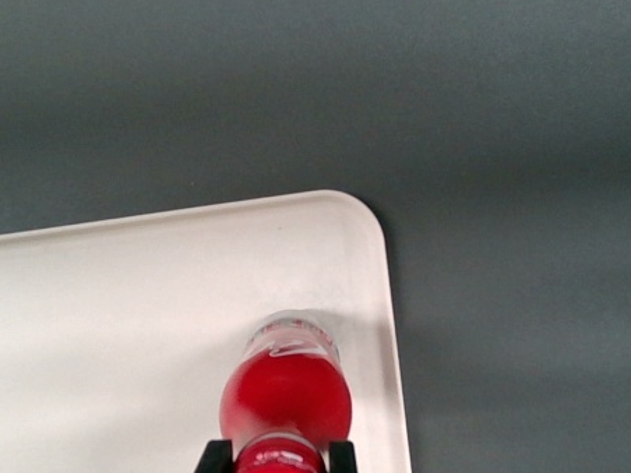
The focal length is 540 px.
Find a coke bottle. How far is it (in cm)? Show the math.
Pixel: (286, 408)
Opposite edges: (226, 437), (345, 437)
Apparent size = 345 - 226 = 119 px
Physical size ~ 3.9 cm
Depth = focal length * physical size / apparent size = 540 * 3.9 / 119 = 17.7 cm
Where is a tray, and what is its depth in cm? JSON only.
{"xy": [41, 370], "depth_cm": 33.6}
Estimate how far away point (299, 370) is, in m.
0.185
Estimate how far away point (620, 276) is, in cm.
31.4
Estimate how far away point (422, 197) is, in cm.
31.7
